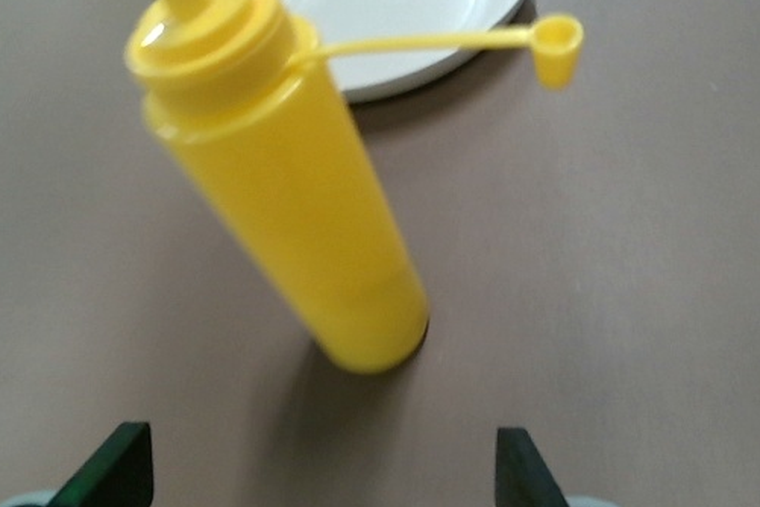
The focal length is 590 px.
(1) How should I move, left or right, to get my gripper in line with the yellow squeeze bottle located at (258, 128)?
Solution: left
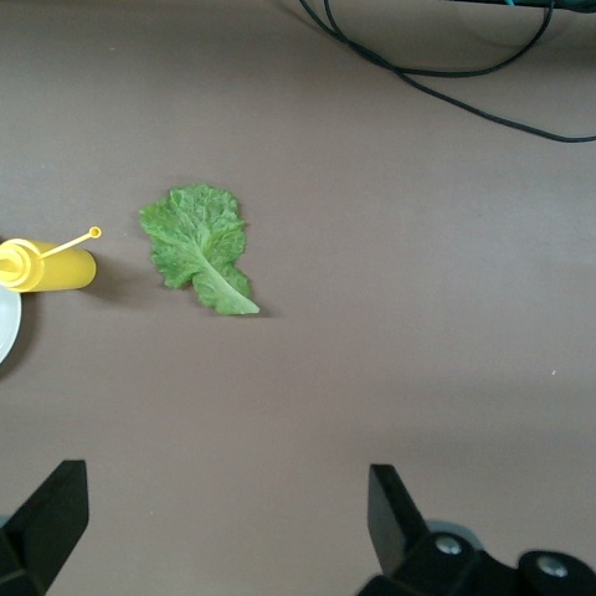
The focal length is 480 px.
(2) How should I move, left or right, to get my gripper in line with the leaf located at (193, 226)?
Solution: left
